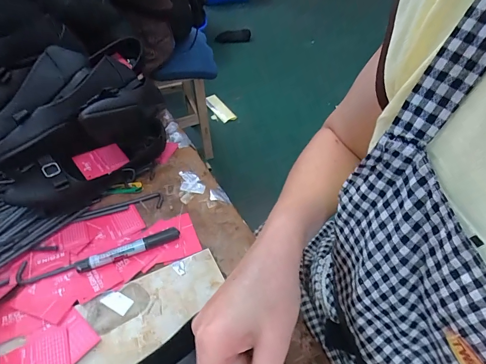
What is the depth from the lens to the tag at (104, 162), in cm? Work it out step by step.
Edge pixels: (78, 169), (125, 154)
True size across the view ≈ 7.9 cm
Size in pixels = √((125 - 78)² + (169 - 154)²) = 49 px
Focal length ≈ 320 px
Distance from the camera = focal length × true size / size in pixels = 320 × 7.9 / 49 = 51.6 cm
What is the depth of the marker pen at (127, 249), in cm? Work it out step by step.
Edge pixels: (75, 269), (179, 231)
True size across the view ≈ 15.1 cm
Size in pixels = √((179 - 75)² + (269 - 231)²) = 111 px
Distance from the camera = focal length × true size / size in pixels = 320 × 15.1 / 111 = 43.5 cm
